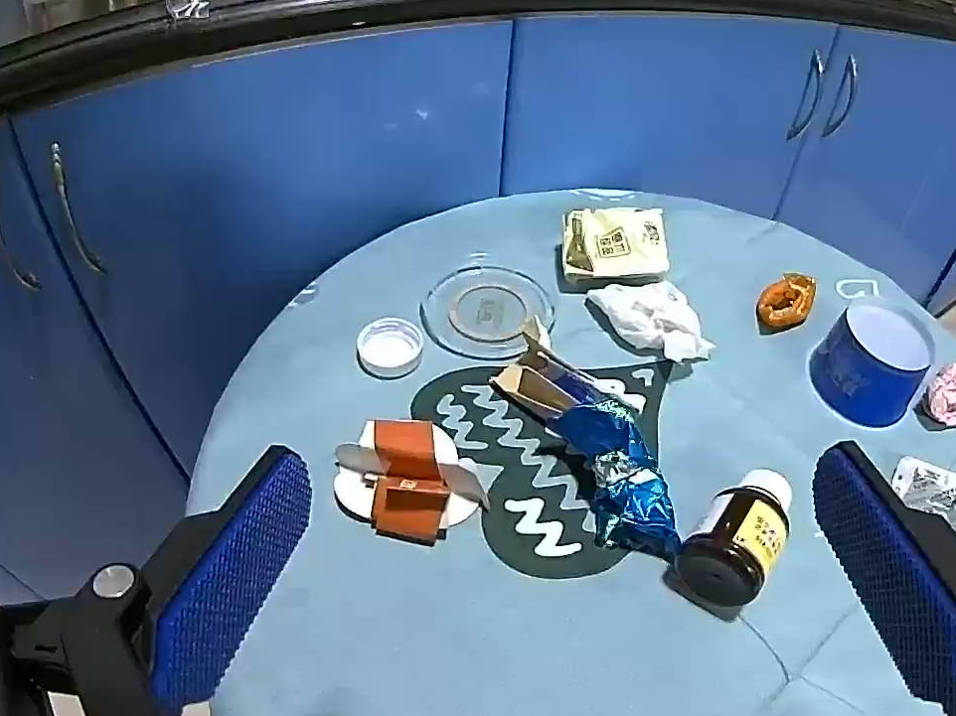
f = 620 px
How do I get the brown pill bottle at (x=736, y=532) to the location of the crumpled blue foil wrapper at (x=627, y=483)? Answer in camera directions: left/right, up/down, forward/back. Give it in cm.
left 4.7, up 1.6, forward 3.3
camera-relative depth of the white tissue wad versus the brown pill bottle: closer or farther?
farther
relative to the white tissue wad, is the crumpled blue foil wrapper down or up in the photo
down
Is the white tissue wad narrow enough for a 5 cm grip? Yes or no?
no
